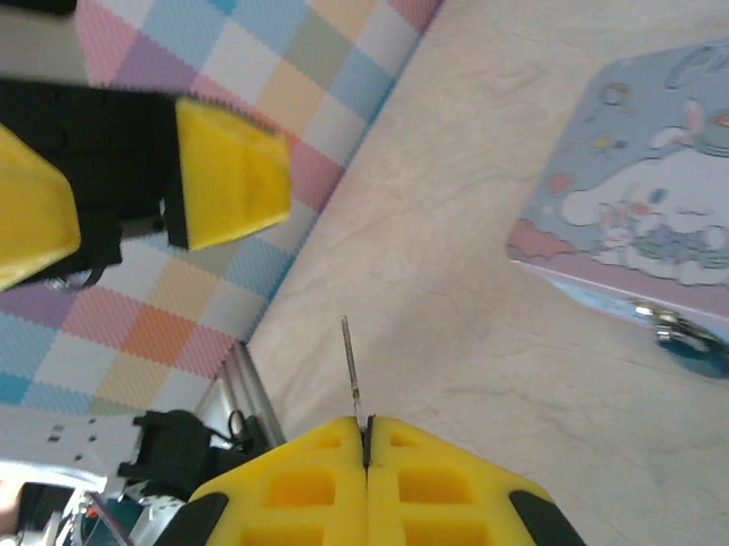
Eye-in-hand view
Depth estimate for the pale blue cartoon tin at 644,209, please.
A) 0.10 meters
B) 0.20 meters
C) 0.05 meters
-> B) 0.20 meters
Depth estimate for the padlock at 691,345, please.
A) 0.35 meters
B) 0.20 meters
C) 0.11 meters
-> B) 0.20 meters
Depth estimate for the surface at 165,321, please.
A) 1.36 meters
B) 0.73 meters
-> B) 0.73 meters
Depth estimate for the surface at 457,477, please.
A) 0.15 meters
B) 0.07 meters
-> B) 0.07 meters
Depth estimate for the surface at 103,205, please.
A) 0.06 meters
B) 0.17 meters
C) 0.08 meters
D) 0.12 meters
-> B) 0.17 meters
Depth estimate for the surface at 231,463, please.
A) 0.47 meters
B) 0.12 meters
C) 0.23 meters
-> A) 0.47 meters
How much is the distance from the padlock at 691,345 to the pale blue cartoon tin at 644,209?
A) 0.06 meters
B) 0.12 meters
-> A) 0.06 meters
